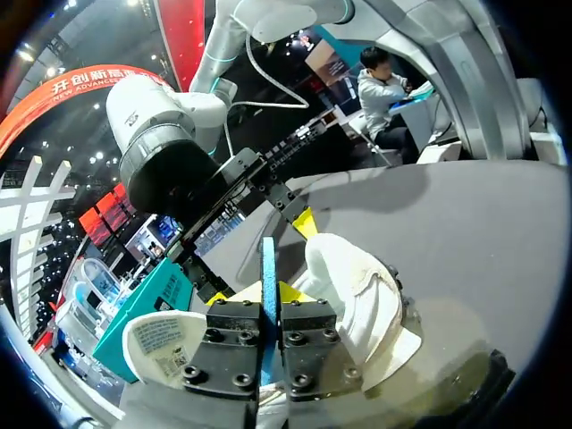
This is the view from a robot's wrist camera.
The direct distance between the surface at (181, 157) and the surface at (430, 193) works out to 30 centimeters.
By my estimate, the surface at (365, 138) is 142 centimeters from the camera.
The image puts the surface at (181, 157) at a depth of 11 centimeters.
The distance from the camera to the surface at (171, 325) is 9 centimeters.
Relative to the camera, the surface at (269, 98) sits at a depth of 223 centimeters.
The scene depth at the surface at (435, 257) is 14 centimeters.
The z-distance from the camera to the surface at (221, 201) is 17 centimeters.
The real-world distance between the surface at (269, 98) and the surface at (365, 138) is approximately 151 centimeters.
